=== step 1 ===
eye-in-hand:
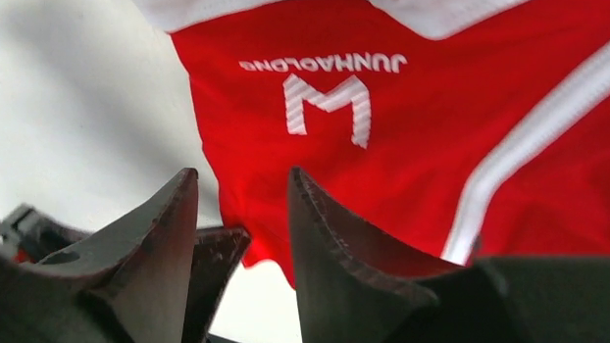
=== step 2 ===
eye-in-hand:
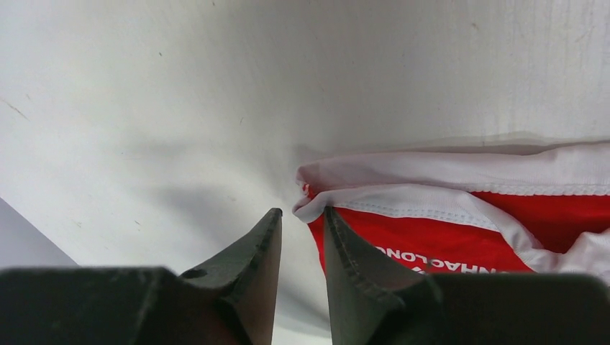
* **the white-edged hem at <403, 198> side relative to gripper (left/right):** right
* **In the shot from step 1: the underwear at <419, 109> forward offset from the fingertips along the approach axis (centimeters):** 1.9
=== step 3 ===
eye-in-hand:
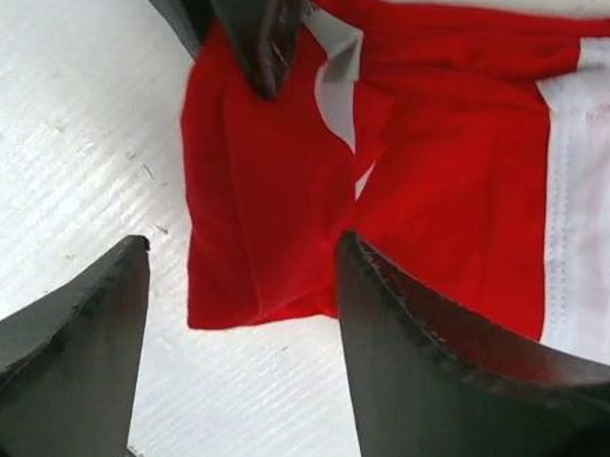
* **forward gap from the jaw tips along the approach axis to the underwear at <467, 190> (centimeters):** 3.7
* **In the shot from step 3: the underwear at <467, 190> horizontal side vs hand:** right
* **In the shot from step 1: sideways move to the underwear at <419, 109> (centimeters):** right by 6.6
